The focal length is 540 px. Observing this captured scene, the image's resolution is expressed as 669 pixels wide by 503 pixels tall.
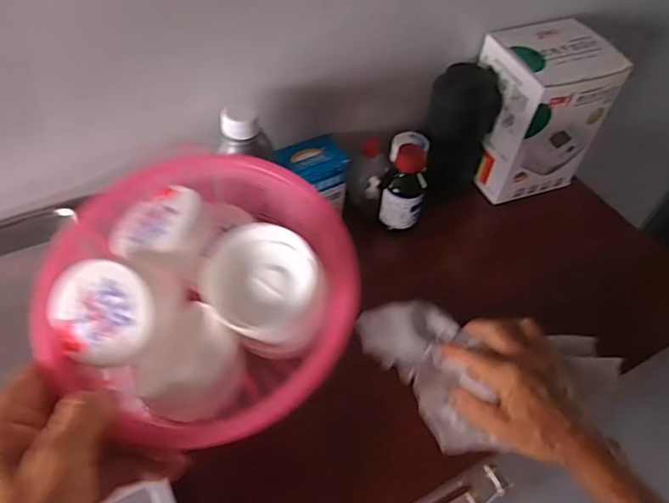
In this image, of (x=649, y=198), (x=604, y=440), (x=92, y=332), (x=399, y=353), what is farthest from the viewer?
(x=649, y=198)

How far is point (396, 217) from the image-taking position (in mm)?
573

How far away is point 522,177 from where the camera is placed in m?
0.601

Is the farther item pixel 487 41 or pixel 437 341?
pixel 487 41

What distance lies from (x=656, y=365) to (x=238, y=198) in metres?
1.348

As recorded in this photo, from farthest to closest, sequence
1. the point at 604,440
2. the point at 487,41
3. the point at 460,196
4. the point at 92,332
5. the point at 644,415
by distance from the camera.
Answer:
the point at 644,415 → the point at 460,196 → the point at 487,41 → the point at 604,440 → the point at 92,332

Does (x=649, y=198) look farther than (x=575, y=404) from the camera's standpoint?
Yes

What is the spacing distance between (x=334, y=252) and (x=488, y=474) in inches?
15.68

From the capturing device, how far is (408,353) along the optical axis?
1.588 ft

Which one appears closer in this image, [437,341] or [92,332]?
[92,332]

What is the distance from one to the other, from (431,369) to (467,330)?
0.155 feet

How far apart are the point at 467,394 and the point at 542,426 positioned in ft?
0.205

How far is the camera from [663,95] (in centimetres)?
103.4

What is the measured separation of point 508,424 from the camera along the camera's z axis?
0.424 metres

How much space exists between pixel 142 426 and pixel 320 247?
135mm

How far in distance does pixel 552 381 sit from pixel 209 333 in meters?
0.293

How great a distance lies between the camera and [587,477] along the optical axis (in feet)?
1.286

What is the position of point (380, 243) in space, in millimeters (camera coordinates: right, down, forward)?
(54, -9, 634)

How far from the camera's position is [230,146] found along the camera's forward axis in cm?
44.7

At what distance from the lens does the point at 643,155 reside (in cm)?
111.7

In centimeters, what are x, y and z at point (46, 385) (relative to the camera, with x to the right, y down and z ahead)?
(-14.3, 6.7, 26.9)

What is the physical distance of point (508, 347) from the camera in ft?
1.480

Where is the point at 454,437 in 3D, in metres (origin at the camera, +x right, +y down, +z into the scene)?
(0.100, 0.155, 0.452)
